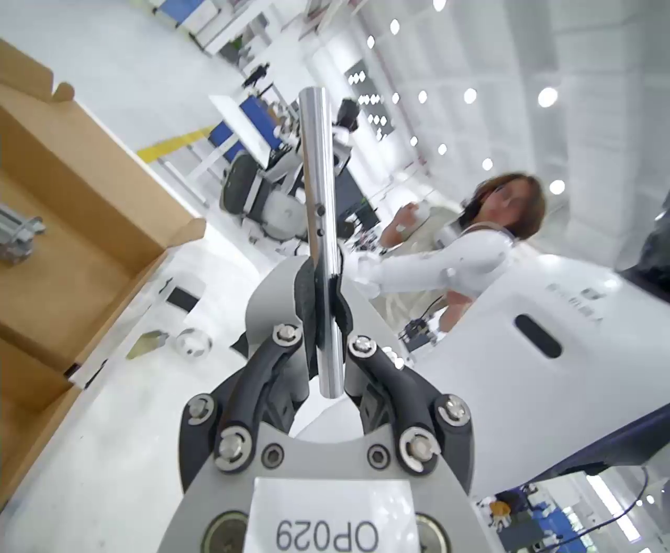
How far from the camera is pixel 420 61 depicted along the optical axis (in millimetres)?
5021

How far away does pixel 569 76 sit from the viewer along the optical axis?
274.2 centimetres

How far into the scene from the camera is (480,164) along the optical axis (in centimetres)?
523.3

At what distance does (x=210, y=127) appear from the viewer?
3.109 metres

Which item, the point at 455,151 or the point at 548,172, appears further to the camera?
the point at 455,151

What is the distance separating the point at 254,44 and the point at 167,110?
4487 mm

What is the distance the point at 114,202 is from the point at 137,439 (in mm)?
302

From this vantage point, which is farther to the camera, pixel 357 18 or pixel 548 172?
pixel 357 18

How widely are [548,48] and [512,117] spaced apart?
3.956ft

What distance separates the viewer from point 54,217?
304mm

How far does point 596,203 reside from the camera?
3354 millimetres

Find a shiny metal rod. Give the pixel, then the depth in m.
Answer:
[315,199], 0.126 m

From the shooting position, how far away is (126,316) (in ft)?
0.865

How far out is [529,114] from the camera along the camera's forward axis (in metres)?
3.585

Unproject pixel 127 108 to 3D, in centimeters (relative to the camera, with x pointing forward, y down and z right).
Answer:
(176.1, -130.4, -148.2)

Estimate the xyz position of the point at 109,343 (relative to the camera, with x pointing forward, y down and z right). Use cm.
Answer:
(22.6, 5.7, -20.4)

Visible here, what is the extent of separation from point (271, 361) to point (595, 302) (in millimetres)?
407

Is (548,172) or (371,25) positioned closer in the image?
(548,172)
